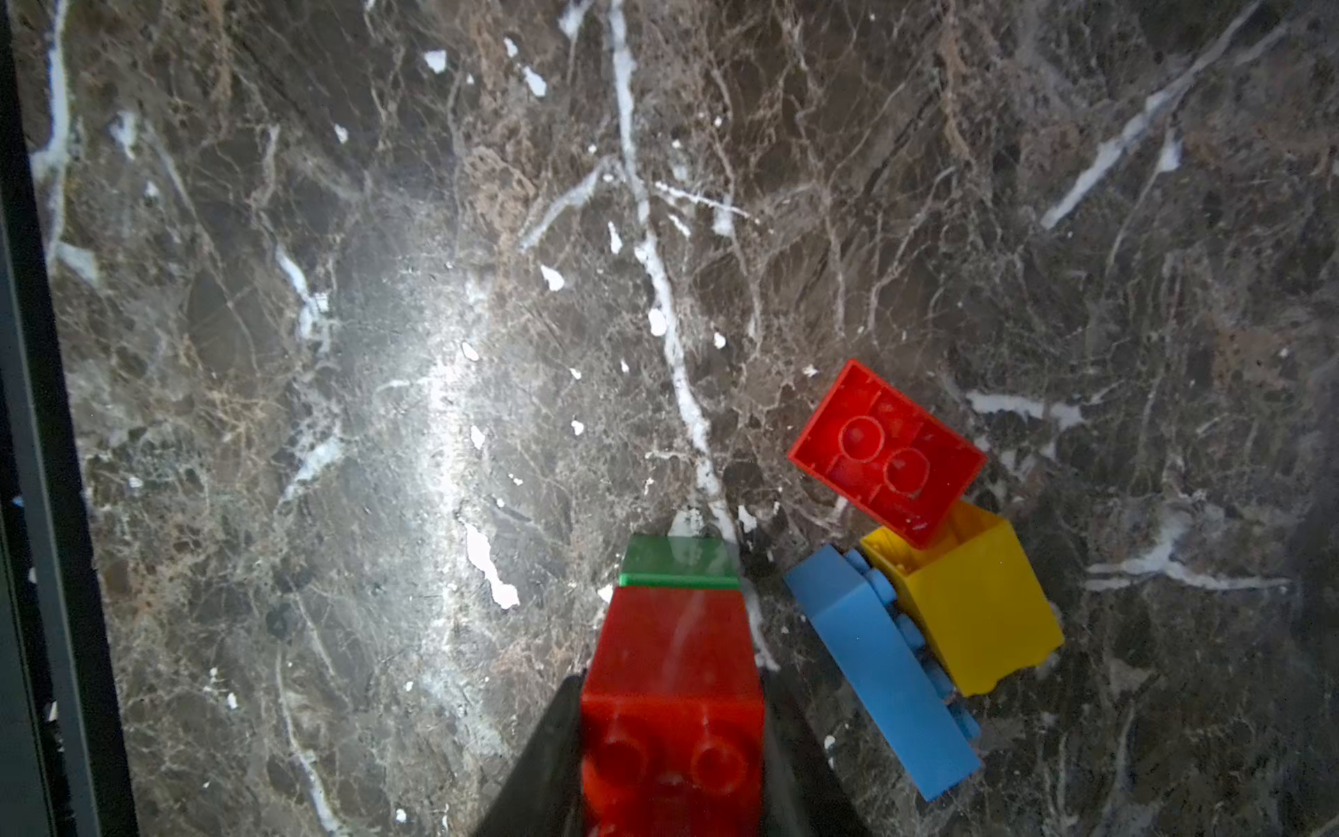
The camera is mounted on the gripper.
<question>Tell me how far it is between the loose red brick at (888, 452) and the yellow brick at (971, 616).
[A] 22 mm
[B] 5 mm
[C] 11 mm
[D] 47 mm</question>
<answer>D</answer>
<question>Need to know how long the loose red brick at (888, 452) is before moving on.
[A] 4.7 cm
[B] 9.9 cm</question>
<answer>A</answer>
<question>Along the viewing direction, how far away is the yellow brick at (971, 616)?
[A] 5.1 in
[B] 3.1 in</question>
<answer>A</answer>
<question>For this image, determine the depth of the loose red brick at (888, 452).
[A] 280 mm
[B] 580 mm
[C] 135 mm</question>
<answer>C</answer>
